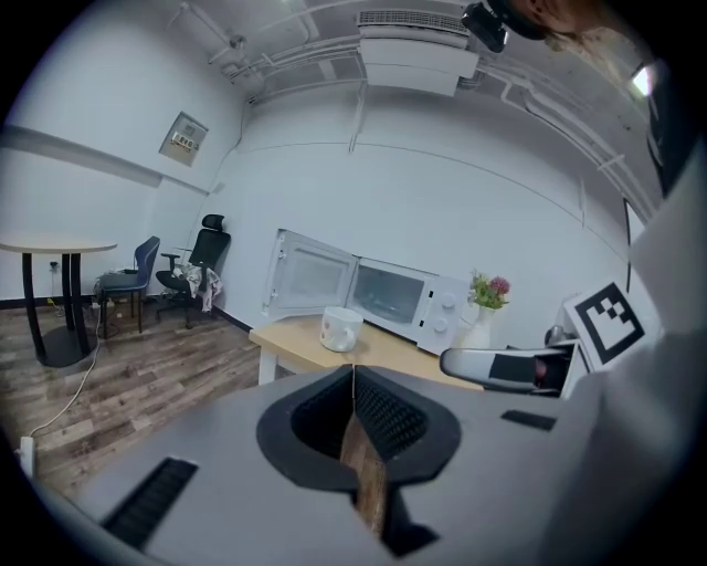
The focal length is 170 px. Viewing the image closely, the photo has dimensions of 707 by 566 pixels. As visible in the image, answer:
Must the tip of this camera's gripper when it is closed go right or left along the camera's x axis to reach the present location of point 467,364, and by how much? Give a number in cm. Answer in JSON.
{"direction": "right", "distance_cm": 8.6}

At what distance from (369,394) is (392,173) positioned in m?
1.635

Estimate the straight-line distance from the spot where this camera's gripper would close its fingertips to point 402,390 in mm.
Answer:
40

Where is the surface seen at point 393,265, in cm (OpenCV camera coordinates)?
(15.3, -6.3, 61.2)

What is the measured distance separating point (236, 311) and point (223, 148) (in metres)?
2.248

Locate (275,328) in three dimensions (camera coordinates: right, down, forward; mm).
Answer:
(-205, 123, 412)

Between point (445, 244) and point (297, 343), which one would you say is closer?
point (297, 343)

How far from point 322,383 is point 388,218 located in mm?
1399

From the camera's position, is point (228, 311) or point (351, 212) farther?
point (228, 311)

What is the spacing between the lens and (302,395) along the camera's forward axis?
0.225 feet

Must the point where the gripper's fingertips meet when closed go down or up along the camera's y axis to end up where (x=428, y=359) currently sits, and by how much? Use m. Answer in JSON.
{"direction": "down", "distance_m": 0.184}

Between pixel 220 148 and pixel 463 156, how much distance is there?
2944 mm

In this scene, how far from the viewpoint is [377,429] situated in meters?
0.076

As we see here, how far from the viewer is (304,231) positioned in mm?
1479

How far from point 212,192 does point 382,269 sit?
2.714 metres

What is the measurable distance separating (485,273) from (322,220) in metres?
1.468

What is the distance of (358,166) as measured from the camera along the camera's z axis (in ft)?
4.486

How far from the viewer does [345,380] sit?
9.4 centimetres

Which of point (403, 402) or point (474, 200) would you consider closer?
point (403, 402)

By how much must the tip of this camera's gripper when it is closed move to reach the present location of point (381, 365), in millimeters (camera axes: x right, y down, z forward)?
(62, 148, 268)

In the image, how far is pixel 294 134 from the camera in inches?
60.14

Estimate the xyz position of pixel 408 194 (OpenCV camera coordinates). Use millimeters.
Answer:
(467, -750, 1275)

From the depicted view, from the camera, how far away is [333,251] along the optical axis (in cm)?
57.0

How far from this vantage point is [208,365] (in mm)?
969

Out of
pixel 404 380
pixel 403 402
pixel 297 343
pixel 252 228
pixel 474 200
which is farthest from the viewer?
pixel 252 228

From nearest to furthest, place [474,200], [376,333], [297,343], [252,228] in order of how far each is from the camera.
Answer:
1. [297,343]
2. [376,333]
3. [474,200]
4. [252,228]

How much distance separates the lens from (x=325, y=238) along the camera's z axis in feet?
4.702
